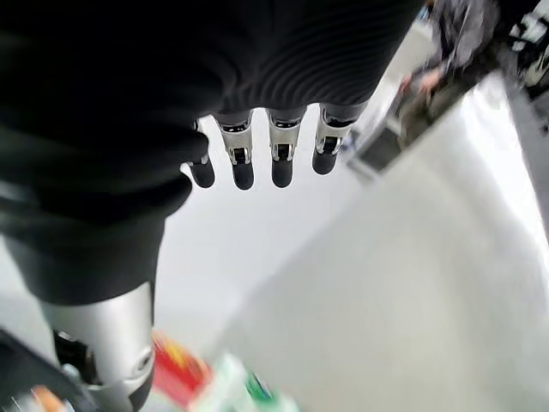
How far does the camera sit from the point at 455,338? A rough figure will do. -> approx. 22 centimetres
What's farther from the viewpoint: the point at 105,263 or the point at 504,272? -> the point at 504,272
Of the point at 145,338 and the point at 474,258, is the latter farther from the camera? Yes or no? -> yes
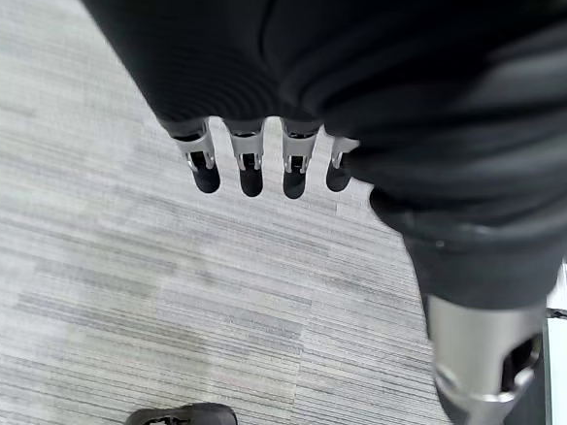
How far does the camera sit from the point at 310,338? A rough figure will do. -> approx. 62 centimetres
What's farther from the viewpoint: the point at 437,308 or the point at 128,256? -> the point at 128,256
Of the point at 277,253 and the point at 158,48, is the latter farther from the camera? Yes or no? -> no
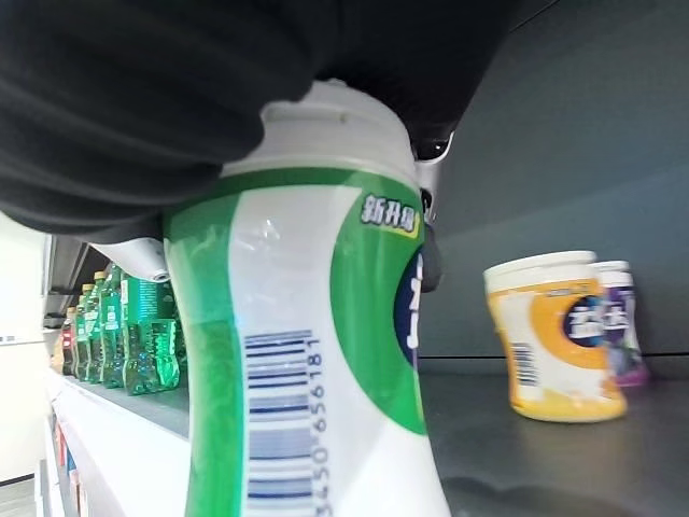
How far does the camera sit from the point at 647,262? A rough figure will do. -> approx. 28 centimetres
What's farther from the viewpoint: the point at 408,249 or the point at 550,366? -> the point at 550,366
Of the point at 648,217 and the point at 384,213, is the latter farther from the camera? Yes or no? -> no
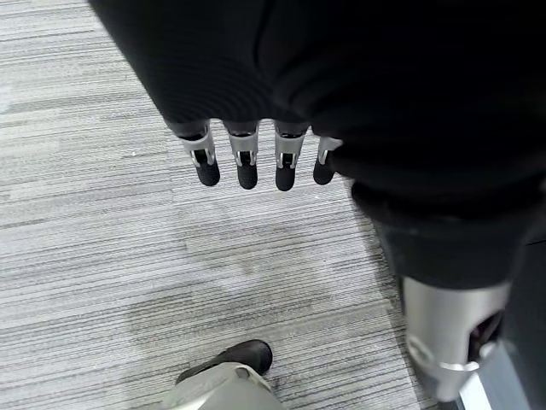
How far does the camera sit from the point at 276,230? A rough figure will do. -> approx. 62 centimetres
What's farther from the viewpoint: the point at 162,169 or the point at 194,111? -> the point at 162,169
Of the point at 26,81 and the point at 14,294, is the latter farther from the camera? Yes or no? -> no
